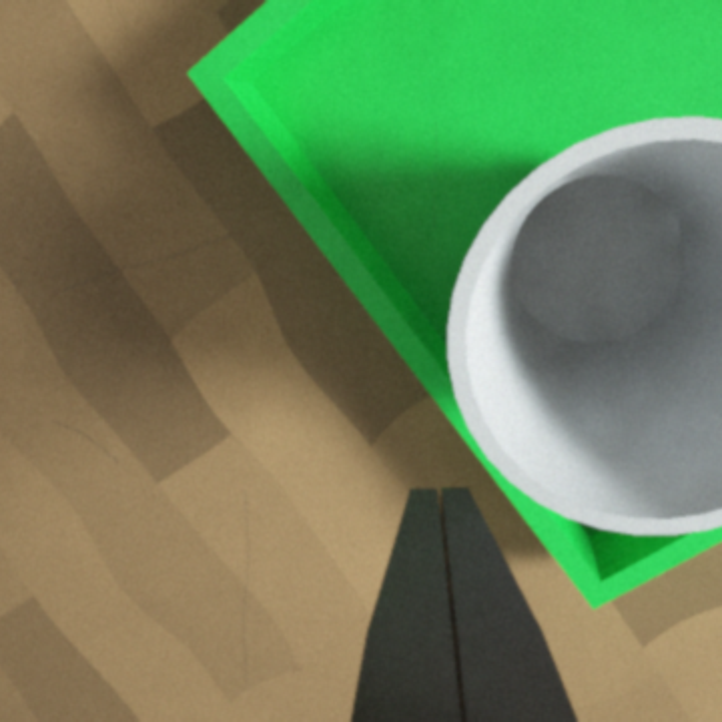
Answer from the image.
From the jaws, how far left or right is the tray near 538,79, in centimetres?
right: 2.8 centimetres
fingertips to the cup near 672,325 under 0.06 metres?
no
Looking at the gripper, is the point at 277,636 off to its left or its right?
left
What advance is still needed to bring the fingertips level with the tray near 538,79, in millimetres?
about 87 millimetres
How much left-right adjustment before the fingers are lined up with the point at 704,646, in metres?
right: 0.085 metres
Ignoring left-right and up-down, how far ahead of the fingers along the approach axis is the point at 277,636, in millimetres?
about 57 millimetres
